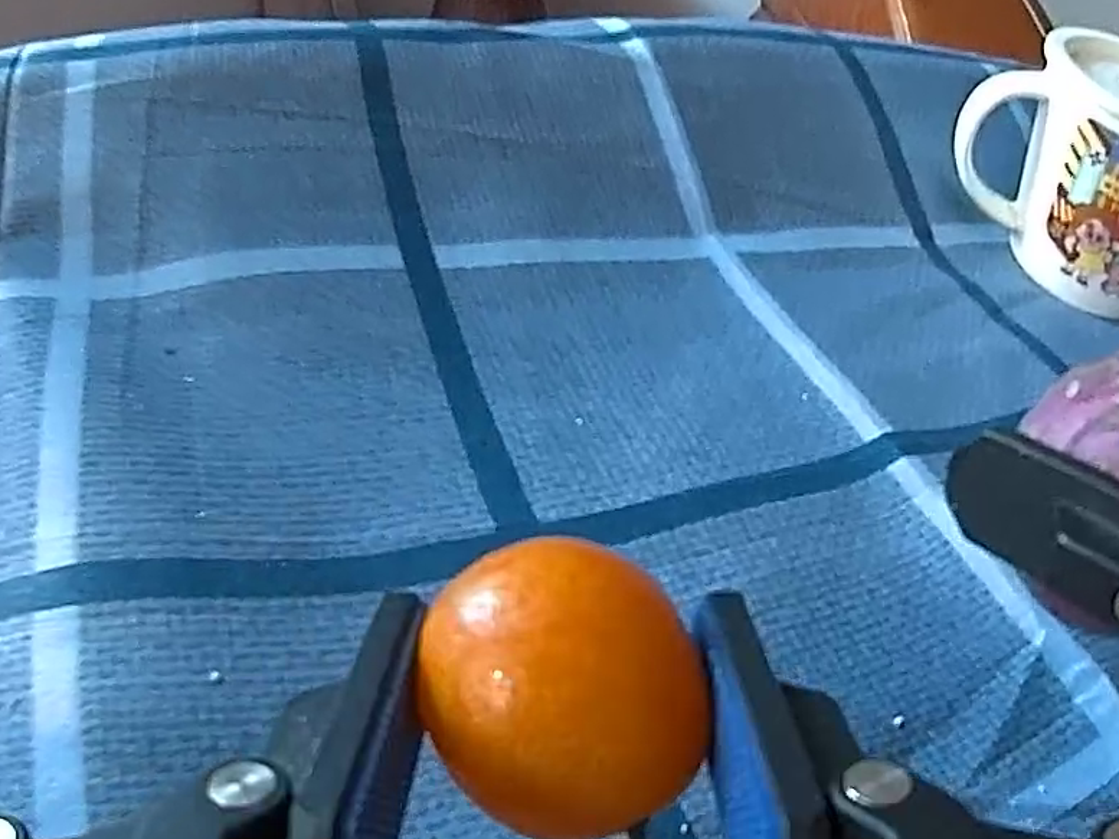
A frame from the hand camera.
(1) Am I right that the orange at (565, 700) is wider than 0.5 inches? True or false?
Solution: true
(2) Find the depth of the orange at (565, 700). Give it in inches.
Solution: ~3.7 inches
